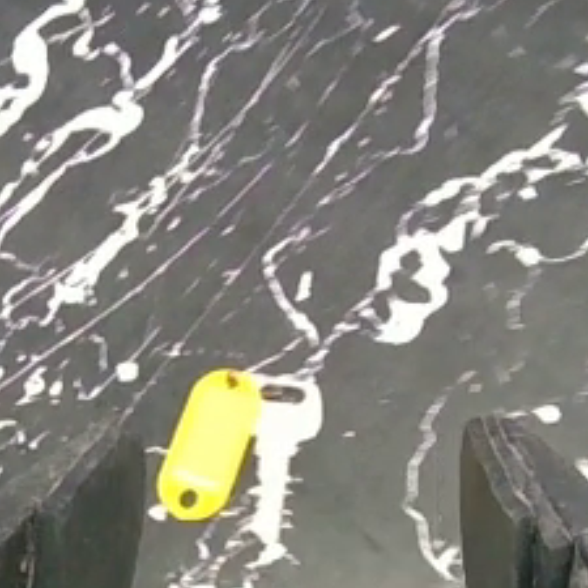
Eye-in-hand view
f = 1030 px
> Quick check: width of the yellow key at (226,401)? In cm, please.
Approx. 2.3 cm
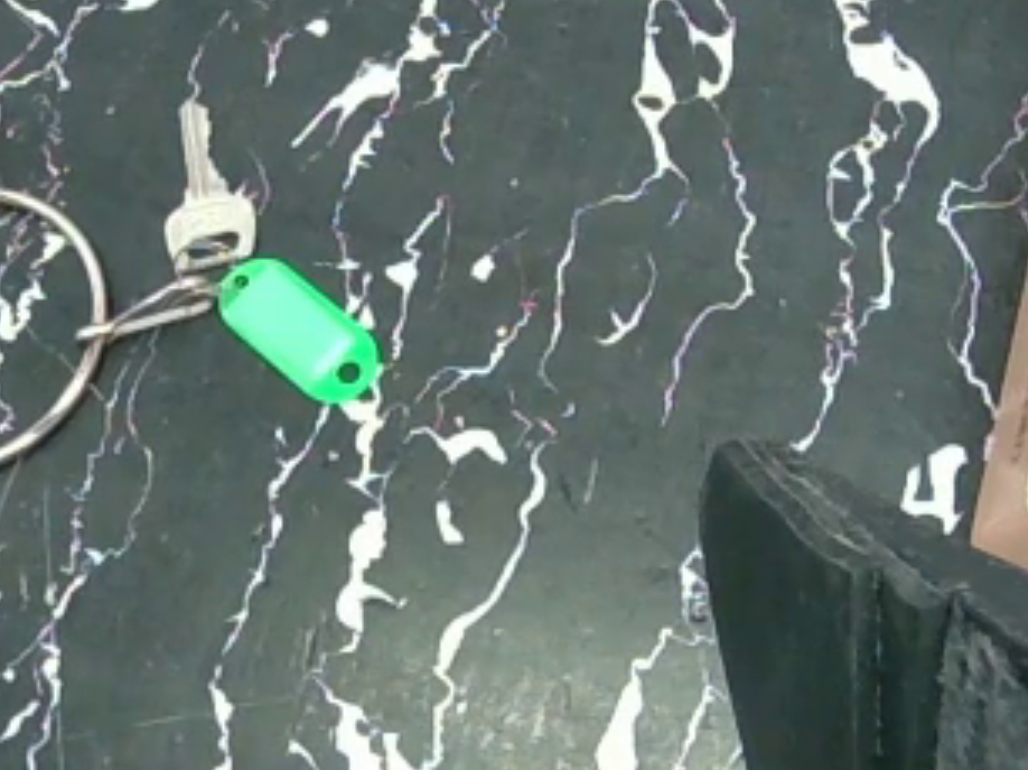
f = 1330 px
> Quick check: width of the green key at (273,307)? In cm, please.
Approx. 2.2 cm
